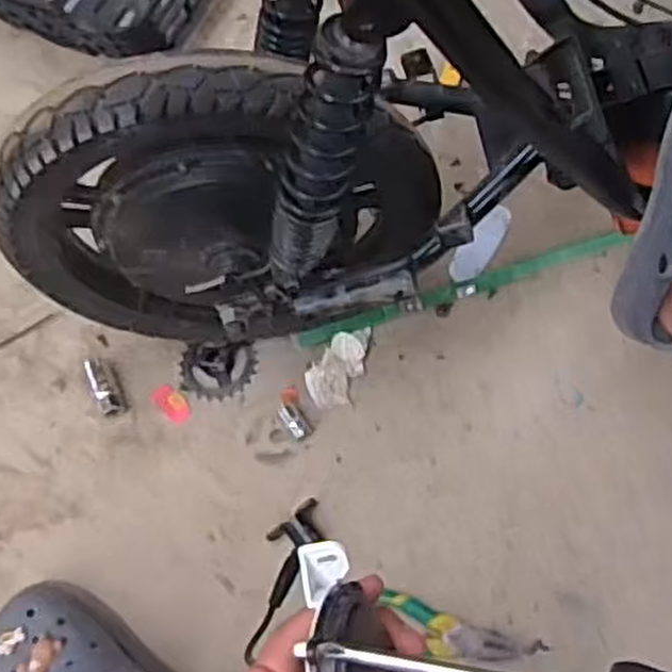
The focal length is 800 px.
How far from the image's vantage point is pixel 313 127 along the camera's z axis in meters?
0.520

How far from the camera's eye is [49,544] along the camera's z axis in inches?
35.08

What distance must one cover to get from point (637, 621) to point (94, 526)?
56.7 centimetres

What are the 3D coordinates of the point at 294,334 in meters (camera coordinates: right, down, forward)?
(-0.044, -0.001, 0.912)

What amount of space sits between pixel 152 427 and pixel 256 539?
17.3cm

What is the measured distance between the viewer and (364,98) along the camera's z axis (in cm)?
50.3

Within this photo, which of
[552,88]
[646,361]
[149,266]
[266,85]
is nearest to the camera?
[266,85]

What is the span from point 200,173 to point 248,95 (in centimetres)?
9.5

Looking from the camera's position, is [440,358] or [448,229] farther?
[440,358]

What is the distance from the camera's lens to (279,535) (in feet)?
2.782

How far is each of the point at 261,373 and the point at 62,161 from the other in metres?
0.360

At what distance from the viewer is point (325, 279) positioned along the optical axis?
694 millimetres

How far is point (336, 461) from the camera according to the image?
875 millimetres

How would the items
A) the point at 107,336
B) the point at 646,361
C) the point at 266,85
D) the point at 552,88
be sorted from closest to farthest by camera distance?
the point at 266,85
the point at 552,88
the point at 646,361
the point at 107,336

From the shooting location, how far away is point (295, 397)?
2.974 ft

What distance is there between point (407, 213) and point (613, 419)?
342 millimetres

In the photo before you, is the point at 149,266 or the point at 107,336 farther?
the point at 107,336

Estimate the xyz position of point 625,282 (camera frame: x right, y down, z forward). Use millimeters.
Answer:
(248, -46, 662)

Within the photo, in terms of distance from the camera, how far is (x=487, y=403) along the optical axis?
87.1 cm

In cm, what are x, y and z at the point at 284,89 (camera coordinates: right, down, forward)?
(-3.6, -18.1, 60.0)

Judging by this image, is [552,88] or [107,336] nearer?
[552,88]

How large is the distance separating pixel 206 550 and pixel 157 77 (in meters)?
0.492

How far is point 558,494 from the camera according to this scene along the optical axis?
0.823 metres
